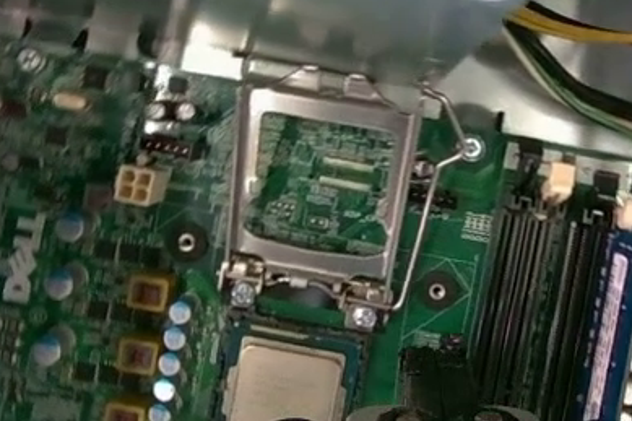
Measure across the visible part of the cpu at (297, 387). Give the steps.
Actual span ≈ 3.3 cm
Edge pixels: (226, 387), (343, 387)
Span in the image = 343 - 226 = 117 px
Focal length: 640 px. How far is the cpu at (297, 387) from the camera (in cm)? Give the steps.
Distance from the camera = focal length * actual span / span in the image = 640 * 3.3 / 117 = 18.1 cm
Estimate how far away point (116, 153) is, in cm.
19.0
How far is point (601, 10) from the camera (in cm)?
20.4
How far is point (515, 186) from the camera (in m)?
0.180
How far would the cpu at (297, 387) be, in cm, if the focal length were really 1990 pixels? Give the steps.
Distance from the camera = focal length * actual span / span in the image = 1990 * 3.3 / 117 = 56.1 cm
